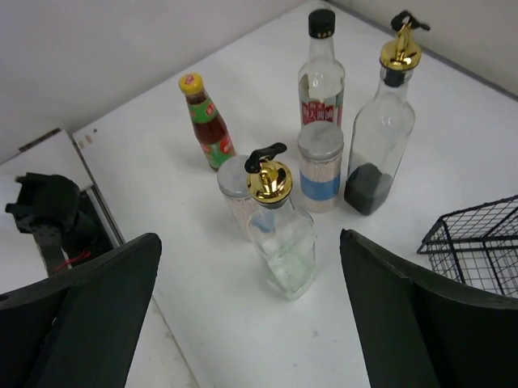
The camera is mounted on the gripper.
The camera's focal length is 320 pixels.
[INFO] the short silver-lidded jar near x=320, y=137 width across: 5 centimetres
[INFO] depth of the basket: 45 centimetres
